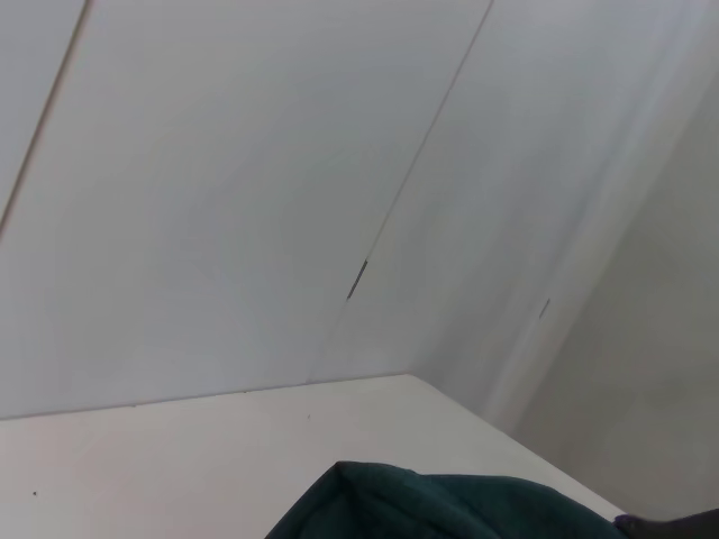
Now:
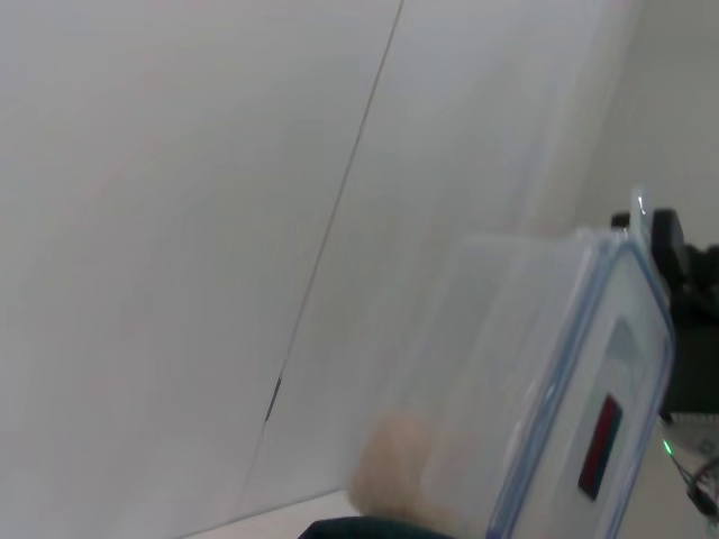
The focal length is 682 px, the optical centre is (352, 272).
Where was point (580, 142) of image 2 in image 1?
[704, 59]
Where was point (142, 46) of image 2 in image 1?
out of view
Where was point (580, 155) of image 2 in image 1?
[701, 74]
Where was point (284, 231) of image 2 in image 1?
[393, 116]
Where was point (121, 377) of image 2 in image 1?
[230, 236]
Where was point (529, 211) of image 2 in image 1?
[637, 128]
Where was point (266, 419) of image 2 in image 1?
[349, 297]
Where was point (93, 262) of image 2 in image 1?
[219, 122]
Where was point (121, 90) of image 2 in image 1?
out of view
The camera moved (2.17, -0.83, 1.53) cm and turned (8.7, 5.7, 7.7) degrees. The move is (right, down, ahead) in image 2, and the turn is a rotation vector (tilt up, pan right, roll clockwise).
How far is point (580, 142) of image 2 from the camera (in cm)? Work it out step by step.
In image 1: (704, 59)
Lens distortion: small
Without the rotation = (704, 59) rotated by (-8.7, -5.7, -7.7) degrees = (589, 138)
Disparity in x = 589 - 580 = 9 px, too small to triangulate
Depth by eye ≈ 149.9 cm
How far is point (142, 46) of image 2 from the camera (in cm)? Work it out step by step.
In image 1: out of view, so can't triangulate
Depth by eye ≈ 41.4 cm
